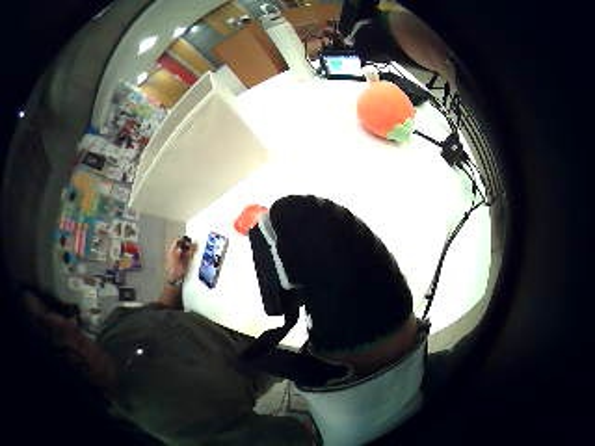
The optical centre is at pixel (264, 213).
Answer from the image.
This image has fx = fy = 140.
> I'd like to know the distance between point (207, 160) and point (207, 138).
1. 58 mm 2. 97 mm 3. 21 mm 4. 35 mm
1. 58 mm
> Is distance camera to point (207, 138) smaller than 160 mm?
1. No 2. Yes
1. No
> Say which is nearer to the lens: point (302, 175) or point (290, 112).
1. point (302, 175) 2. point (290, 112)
1. point (302, 175)
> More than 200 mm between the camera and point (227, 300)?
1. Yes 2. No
1. Yes
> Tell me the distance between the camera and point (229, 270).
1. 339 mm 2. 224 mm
1. 339 mm
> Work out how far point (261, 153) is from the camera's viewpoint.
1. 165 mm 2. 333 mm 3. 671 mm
2. 333 mm
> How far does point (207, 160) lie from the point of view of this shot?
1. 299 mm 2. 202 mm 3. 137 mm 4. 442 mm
1. 299 mm
